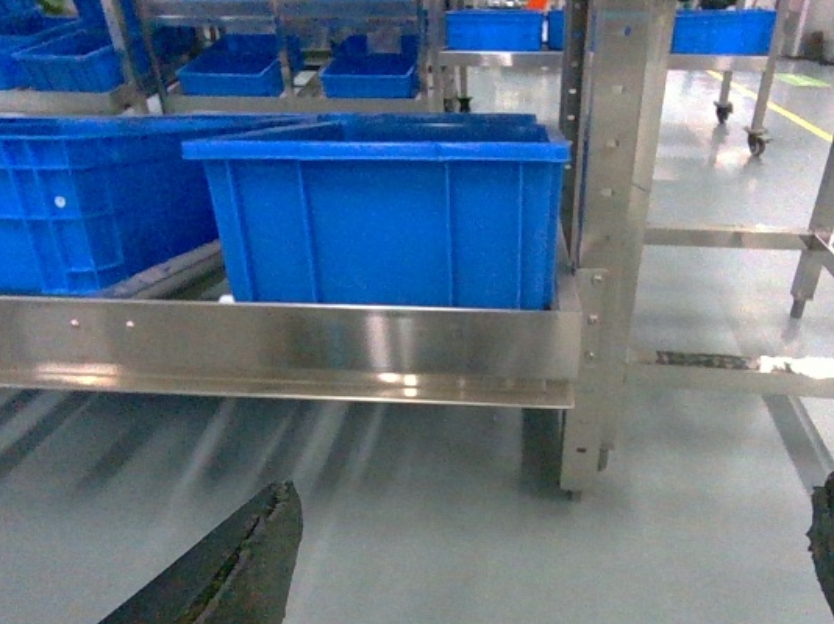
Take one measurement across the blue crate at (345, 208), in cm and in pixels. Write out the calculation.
True size ≈ 32.7 cm
Edge pixels: (216, 207), (558, 212)
Size in the image = sqrt((558 - 216)^2 + (212 - 207)^2) = 342 px
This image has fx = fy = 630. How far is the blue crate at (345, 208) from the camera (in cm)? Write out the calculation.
Depth = focal length * true size / size in the image = 630 * 32.7 / 342 = 60.2 cm
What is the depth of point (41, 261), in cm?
65.1
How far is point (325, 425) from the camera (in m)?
1.06
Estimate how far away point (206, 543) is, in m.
0.09
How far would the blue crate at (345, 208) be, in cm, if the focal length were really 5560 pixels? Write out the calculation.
Depth = focal length * true size / size in the image = 5560 * 32.7 / 342 = 531.6 cm
